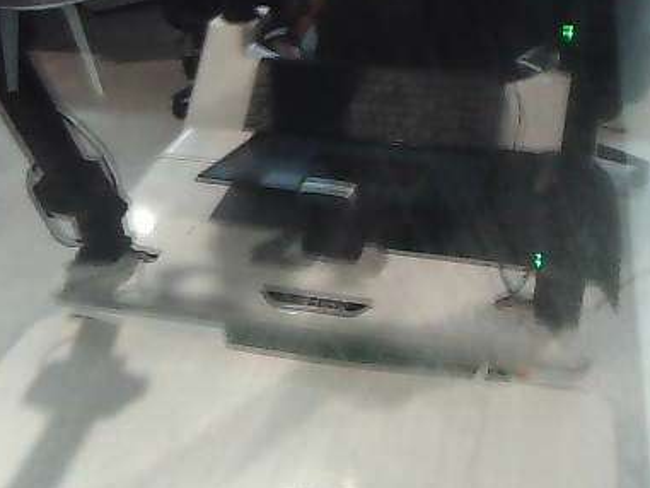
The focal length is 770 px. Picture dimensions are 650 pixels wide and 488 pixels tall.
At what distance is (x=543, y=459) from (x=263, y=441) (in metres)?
0.300

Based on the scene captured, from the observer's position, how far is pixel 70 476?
848 millimetres

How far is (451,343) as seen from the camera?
93.3 cm

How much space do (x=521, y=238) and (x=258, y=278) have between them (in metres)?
0.361

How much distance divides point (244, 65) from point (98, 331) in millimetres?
573

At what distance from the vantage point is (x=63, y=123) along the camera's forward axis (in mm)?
978

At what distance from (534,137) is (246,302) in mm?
549

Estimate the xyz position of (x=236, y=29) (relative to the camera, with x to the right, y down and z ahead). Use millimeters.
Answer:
(-161, -390, 1413)

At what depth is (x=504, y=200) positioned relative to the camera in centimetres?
109.5

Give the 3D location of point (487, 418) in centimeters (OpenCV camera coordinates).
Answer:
(18.2, 19.6, 87.1)

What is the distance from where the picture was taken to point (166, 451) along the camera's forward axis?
0.866 m

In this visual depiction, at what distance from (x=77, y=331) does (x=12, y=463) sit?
20.1 cm

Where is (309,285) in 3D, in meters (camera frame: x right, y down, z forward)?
(-0.020, 0.055, 1.031)

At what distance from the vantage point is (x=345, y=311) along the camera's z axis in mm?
989

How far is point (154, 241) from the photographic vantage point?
1127 millimetres

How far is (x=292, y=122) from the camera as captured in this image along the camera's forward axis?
1.329m

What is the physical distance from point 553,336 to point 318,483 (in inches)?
13.08

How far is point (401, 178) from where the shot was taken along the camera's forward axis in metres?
1.147
